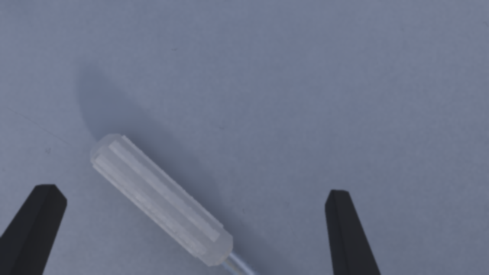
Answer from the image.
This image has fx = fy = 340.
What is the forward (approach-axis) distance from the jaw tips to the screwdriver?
Still 1.1 centimetres.

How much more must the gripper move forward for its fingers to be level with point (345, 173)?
That'd be 3.6 centimetres.

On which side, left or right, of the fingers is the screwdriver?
I'm going with left.

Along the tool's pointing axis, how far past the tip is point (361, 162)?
Something like 4.1 centimetres.

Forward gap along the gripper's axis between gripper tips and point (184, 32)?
Approx. 8.2 centimetres.

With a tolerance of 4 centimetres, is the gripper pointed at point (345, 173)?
no

